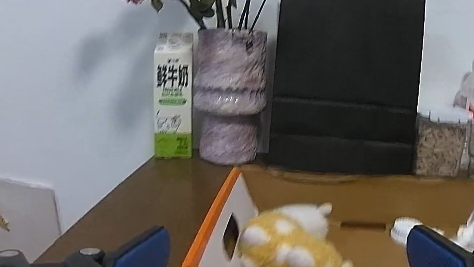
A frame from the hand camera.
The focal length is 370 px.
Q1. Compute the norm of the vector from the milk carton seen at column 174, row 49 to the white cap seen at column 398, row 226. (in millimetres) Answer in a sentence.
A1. The Euclidean distance from the milk carton seen at column 174, row 49 to the white cap seen at column 398, row 226 measures 497 millimetres.

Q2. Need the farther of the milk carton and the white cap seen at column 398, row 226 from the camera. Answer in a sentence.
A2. In this photo, of the milk carton and the white cap seen at column 398, row 226, the more distant one is the milk carton.

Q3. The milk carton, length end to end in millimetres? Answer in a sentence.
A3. The longest measurement of the milk carton is around 240 millimetres.

